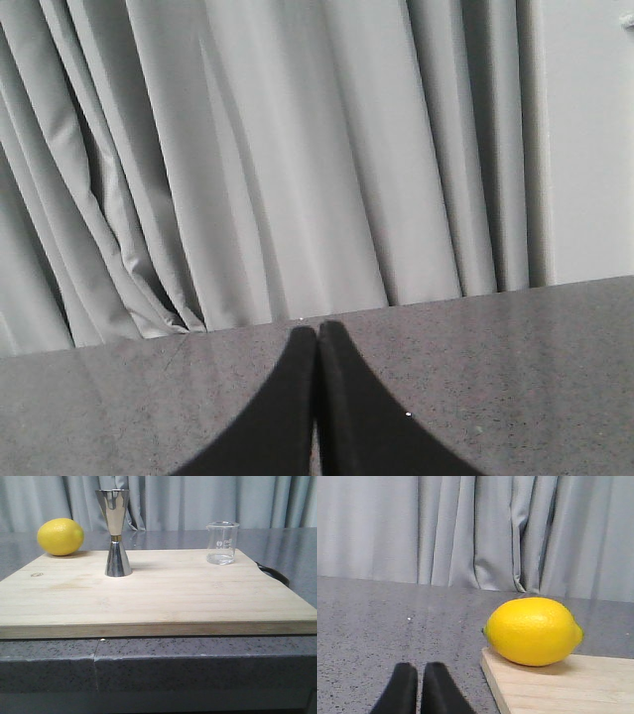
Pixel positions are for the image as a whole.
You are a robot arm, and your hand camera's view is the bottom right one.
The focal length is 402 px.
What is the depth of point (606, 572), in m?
0.800
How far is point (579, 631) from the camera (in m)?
0.386
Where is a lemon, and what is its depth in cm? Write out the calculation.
Position in the image: (533, 630)
Endpoints: (502, 656), (564, 607)
Apparent size = sqrt((564 - 502)^2 + (656 - 607)^2) = 79 px
Actual size ≈ 7.5 cm
Distance from the camera = focal length * actual size / apparent size = 402 * 7.5 / 79 = 38.2 cm
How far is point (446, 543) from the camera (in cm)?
73.6
